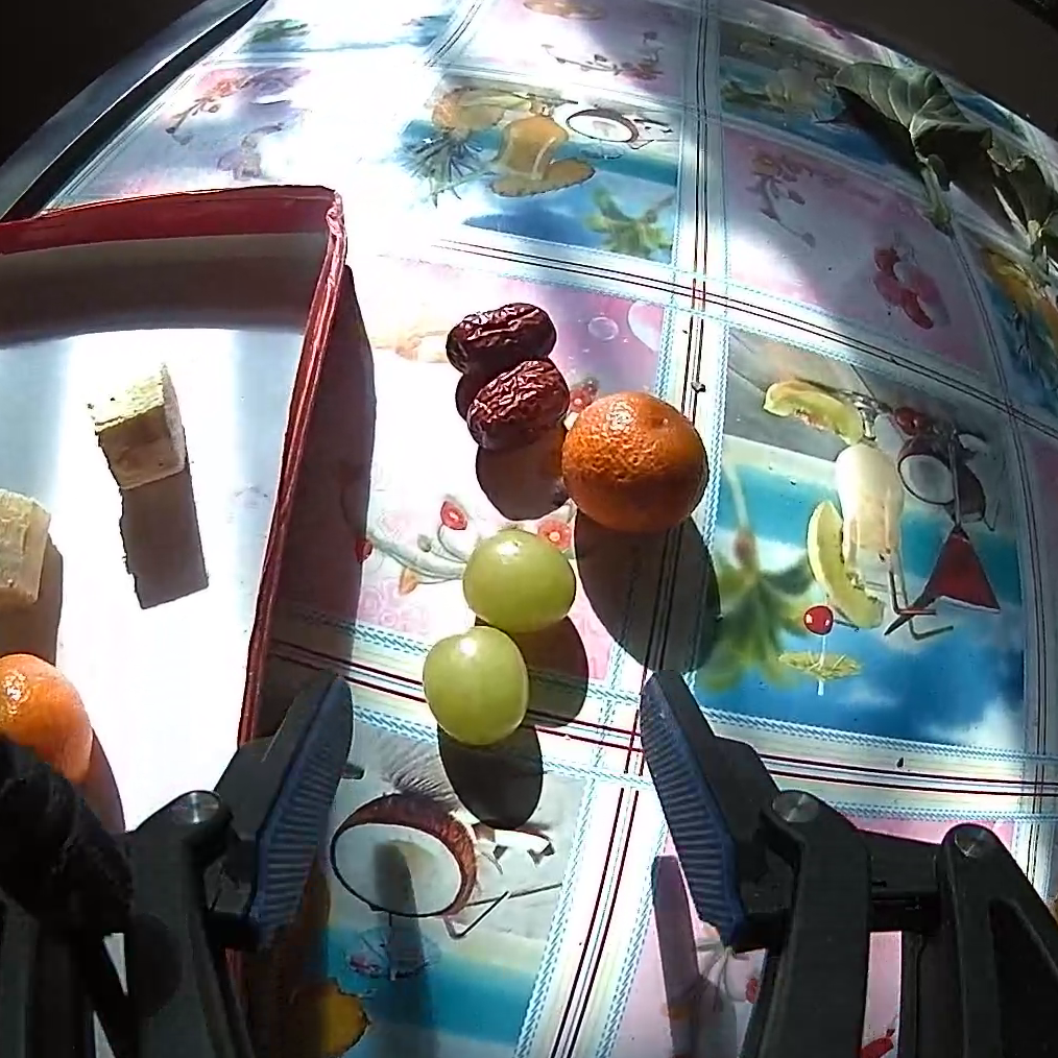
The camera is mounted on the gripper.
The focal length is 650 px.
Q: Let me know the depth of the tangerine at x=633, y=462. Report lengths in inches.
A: Approx. 5.8 in.
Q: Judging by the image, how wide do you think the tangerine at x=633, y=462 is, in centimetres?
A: Approx. 3.6 cm.
